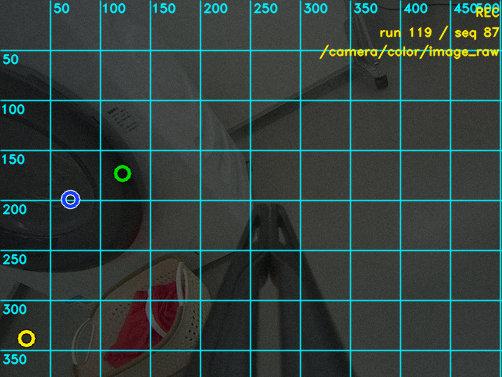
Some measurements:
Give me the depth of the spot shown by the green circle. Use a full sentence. The spot shown by the green circle has a depth from the camera of 43.7 cm.
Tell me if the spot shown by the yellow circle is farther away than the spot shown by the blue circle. Yes.
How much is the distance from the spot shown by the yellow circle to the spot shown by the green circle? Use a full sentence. The spot shown by the yellow circle and the spot shown by the green circle are 98.8 cm apart.
